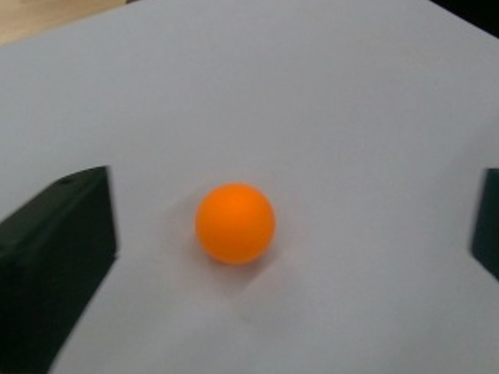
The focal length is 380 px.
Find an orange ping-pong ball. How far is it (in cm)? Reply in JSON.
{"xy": [236, 220], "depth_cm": 17.7}
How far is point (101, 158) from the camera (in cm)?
22.4
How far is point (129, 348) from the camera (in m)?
0.17
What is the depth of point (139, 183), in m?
0.22
